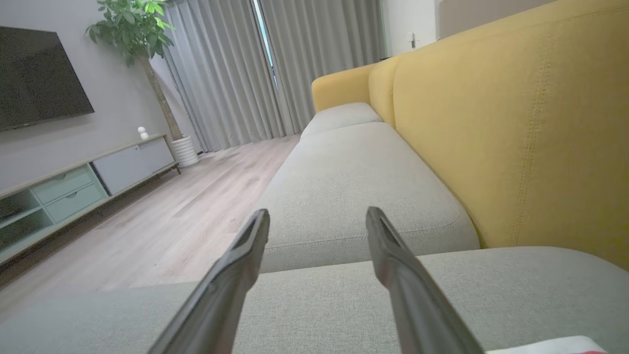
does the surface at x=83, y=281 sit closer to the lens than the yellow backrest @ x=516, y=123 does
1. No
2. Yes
1.
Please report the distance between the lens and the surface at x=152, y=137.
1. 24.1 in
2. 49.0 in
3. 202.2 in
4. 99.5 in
4.
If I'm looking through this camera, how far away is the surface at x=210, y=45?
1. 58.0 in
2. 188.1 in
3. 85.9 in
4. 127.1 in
4.
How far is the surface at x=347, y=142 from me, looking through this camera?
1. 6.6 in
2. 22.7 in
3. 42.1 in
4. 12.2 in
3.
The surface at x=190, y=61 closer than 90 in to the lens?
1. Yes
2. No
2.
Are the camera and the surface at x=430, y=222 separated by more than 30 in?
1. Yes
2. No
2.
